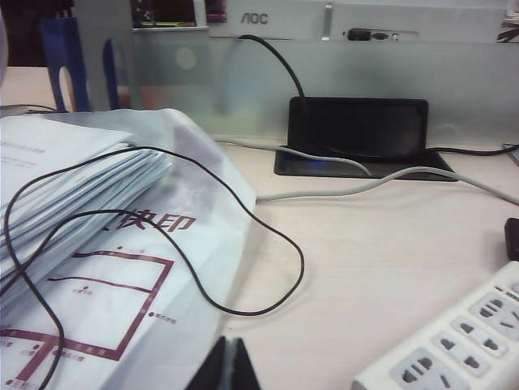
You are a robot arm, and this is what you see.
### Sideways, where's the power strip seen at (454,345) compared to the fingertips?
right 130 mm

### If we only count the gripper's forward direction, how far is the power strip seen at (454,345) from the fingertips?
about 100 mm

